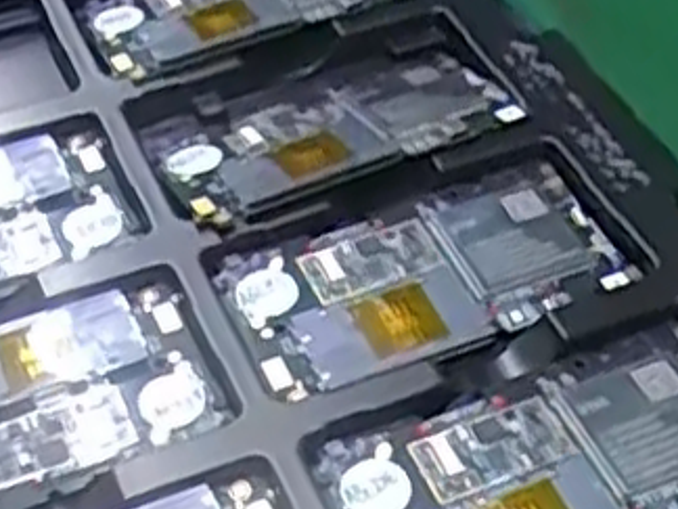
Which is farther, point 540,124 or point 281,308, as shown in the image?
point 540,124

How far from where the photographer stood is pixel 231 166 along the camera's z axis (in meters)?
0.45

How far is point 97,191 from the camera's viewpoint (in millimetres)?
442

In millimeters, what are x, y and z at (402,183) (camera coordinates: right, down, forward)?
(22, -24, 440)

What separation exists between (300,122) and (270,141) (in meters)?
0.02

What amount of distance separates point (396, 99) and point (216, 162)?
7.3cm

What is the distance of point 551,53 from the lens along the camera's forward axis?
1.586 ft

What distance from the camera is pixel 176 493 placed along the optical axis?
0.36 metres

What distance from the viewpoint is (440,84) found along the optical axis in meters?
0.48

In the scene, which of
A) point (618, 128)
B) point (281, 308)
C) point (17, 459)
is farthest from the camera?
point (618, 128)

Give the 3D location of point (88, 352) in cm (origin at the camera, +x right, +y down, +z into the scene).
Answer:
(-7.9, 3.1, 39.4)

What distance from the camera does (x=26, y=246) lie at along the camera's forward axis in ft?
1.41

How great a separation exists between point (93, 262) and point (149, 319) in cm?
3.0

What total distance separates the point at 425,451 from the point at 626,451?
5.8 centimetres

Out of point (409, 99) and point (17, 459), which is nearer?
point (17, 459)

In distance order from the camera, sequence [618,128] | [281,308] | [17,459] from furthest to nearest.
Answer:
[618,128] > [281,308] > [17,459]

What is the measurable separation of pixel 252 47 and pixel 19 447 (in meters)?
0.20

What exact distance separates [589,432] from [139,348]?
14.2 centimetres

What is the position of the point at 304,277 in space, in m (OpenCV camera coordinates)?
(-0.011, 0.008, 0.420)

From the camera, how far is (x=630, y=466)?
0.36 meters

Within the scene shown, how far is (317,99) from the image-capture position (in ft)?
1.59

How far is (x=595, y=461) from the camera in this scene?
0.37m

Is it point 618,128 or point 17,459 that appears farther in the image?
point 618,128
